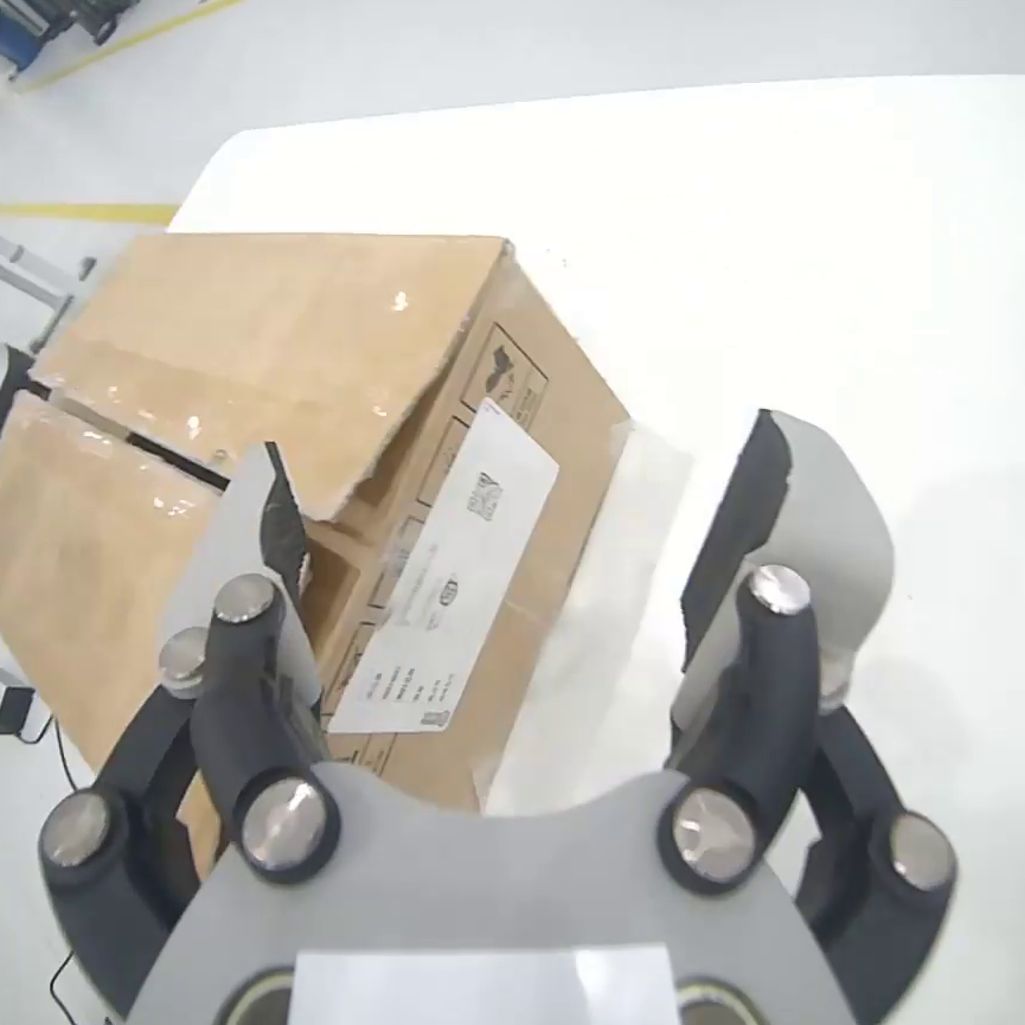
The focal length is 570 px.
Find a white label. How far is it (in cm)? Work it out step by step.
Position in the image: (415, 668)
Edges: (384, 732), (526, 433)
Size in pixels = √((526 − 384)² + (732 − 433)²) = 331 px
True size ≈ 12.7 cm
Depth = focal length × true size ÷ size in pixels = 570 × 12.7 ÷ 331 = 21.9 cm
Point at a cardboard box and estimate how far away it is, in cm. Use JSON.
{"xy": [362, 356], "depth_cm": 21.6}
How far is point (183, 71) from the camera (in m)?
2.864
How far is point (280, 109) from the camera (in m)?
2.163
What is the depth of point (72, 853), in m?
0.063
